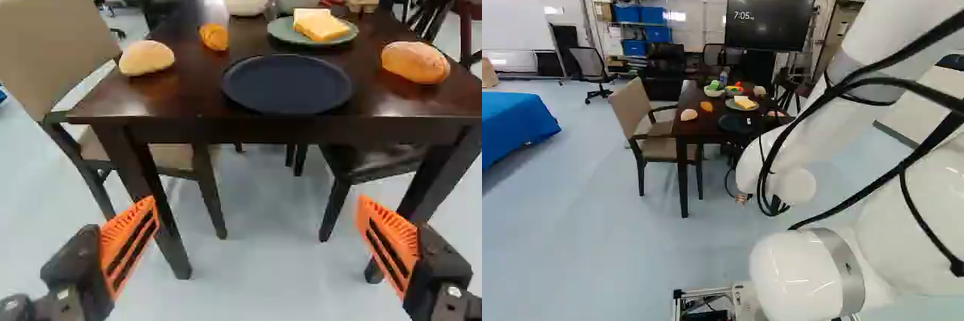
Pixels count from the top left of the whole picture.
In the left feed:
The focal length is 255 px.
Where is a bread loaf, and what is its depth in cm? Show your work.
Position in the image: (415, 63)
Edges: (384, 48), (447, 75)
Span in pixels = √((447 - 384)² + (75 - 48)²) = 69 px
Real span ≈ 13.2 cm
Distance = focal length × real span / span in pixels = 255 × 13.2 / 69 = 48.8 cm
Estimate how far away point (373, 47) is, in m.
0.653
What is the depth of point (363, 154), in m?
0.784
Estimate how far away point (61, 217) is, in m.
1.098
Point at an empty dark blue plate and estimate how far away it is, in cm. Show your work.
Position in the image: (288, 85)
Edges: (221, 84), (353, 84)
Span in pixels = 353 - 221 = 132 px
Real span ≈ 24.5 cm
Distance = focal length × real span / span in pixels = 255 × 24.5 / 132 = 47.3 cm
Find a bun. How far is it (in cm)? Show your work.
Position in the image: (148, 58)
Edges: (118, 62), (172, 51)
Span in pixels = √((172 - 118)² + (62 - 51)²) = 55 px
Real span ≈ 11.1 cm
Distance = focal length × real span / span in pixels = 255 × 11.1 / 55 = 51.5 cm
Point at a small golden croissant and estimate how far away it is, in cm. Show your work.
Position in the image: (212, 36)
Edges: (199, 37), (228, 37)
Span in pixels = 228 - 199 = 29 px
Real span ≈ 7.5 cm
Distance = focal length × real span / span in pixels = 255 × 7.5 / 29 = 65.9 cm
